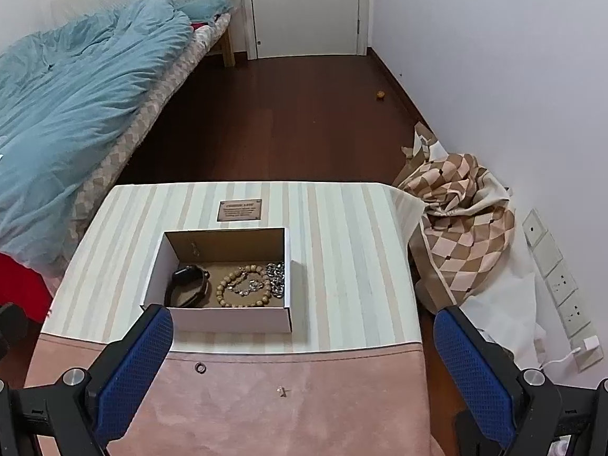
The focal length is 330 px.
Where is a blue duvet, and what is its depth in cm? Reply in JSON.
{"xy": [55, 101], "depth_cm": 68.6}
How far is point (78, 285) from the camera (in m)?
0.440
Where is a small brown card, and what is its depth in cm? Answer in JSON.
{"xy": [233, 211], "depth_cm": 54.9}
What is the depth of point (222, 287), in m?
0.436
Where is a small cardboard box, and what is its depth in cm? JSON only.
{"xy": [219, 251], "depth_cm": 45.7}
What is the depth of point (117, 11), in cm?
149.4
